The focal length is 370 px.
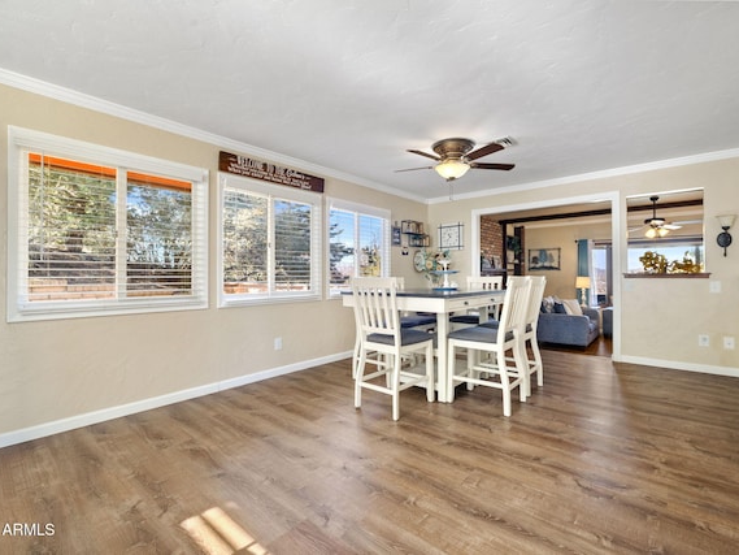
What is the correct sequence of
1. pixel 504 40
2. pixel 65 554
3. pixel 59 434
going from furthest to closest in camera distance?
pixel 59 434
pixel 504 40
pixel 65 554

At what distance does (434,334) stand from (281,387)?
60.0 inches

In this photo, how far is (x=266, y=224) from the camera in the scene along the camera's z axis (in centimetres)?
390

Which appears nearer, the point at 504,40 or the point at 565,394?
the point at 504,40

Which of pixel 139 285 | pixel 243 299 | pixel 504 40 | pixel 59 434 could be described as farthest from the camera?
pixel 243 299

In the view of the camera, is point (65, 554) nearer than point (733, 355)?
Yes

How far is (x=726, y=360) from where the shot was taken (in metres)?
3.81

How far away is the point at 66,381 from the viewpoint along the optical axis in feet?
8.61

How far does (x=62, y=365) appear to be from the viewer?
2.61 meters

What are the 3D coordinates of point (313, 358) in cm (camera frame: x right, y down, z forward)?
(-65, 94, 432)

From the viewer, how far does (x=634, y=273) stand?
4.35 m

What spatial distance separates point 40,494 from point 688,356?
5.60m

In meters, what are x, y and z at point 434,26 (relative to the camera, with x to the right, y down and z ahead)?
(0.34, -1.31, 1.93)

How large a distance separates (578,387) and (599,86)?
2.54 m

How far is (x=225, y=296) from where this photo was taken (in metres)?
3.54

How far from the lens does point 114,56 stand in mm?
2224

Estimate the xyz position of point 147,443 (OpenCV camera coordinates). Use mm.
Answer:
(-1416, 1061, 2390)

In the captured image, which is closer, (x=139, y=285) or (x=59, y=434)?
(x=59, y=434)

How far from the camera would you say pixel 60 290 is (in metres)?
2.63

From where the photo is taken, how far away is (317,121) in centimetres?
313

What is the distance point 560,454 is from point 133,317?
316 cm

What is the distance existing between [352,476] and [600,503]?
119 centimetres

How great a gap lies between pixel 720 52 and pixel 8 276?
4549mm
